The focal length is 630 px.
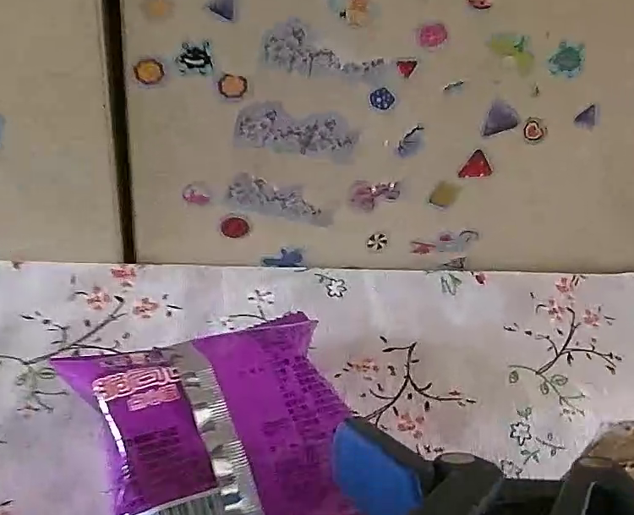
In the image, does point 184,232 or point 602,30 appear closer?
point 602,30

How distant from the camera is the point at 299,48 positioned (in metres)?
0.199

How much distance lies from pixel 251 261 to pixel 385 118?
8.2 cm

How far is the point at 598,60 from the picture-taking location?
21.5cm

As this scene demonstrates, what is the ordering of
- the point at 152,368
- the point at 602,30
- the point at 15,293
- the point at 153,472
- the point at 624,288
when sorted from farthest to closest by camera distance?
the point at 624,288
the point at 15,293
the point at 602,30
the point at 152,368
the point at 153,472

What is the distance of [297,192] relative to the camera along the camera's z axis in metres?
0.239

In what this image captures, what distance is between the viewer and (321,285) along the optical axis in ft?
0.851

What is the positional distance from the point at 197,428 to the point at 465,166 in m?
0.145

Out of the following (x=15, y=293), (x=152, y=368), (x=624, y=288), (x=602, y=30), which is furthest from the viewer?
(x=624, y=288)

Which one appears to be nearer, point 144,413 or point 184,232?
point 144,413

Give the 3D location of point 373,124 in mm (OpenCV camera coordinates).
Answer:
(21, -47, 223)

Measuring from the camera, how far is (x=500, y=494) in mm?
89

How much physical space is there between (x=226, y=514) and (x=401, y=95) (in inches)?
5.84

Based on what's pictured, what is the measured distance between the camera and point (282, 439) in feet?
0.539

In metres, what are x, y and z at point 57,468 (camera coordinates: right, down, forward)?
(-0.079, 0.067, 0.177)

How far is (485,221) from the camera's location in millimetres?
261

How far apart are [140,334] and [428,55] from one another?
14.4 cm

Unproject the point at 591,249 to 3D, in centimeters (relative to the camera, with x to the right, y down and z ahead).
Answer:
(13.3, -0.5, 28.2)

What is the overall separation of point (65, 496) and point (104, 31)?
148mm

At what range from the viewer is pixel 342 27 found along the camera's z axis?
196 millimetres

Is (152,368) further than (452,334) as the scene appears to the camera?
No

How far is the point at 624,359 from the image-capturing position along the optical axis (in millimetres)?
252

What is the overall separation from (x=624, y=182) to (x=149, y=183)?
0.203m
